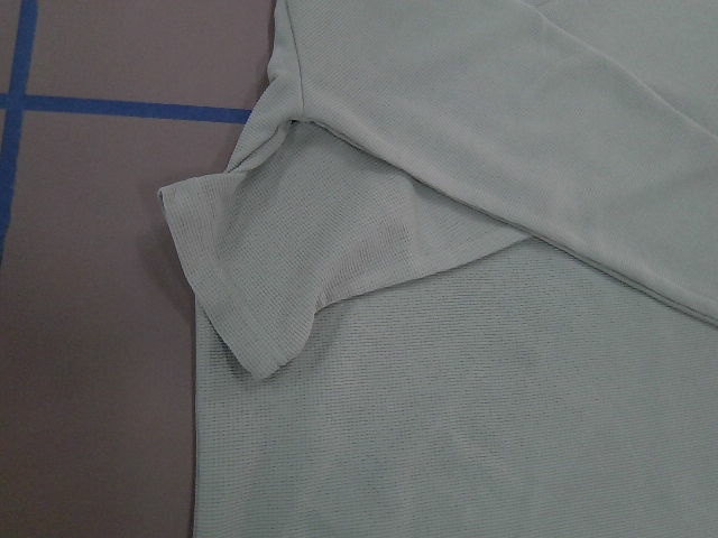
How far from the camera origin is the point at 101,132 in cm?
30.8

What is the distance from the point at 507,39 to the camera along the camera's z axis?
14.65 inches

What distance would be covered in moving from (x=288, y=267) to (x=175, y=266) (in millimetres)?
65

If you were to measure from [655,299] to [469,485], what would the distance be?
17.9 centimetres

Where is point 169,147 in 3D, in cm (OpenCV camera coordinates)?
(-11.4, -7.5, 31.5)

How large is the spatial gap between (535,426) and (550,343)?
5.2cm

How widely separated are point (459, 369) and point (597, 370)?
93 mm

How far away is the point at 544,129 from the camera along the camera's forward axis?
36.3cm

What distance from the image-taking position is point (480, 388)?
0.314 metres

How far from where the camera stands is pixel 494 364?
0.319 meters

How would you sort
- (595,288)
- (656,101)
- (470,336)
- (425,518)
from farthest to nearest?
(656,101) → (595,288) → (470,336) → (425,518)

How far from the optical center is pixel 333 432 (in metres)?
0.292

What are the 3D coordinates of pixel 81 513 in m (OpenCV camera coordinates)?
(-0.141, 0.123, 0.263)

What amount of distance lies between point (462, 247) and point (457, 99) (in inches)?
4.10

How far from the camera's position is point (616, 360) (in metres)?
0.336

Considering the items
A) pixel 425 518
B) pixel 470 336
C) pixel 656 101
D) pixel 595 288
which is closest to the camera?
pixel 425 518

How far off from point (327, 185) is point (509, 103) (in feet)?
0.459

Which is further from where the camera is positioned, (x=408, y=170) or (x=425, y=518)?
(x=408, y=170)

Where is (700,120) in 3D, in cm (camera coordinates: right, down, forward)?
(25.9, -11.6, 39.5)

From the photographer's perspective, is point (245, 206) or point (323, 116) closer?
point (245, 206)

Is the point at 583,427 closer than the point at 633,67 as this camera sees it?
Yes

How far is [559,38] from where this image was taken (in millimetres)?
382

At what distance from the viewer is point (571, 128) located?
0.368 meters
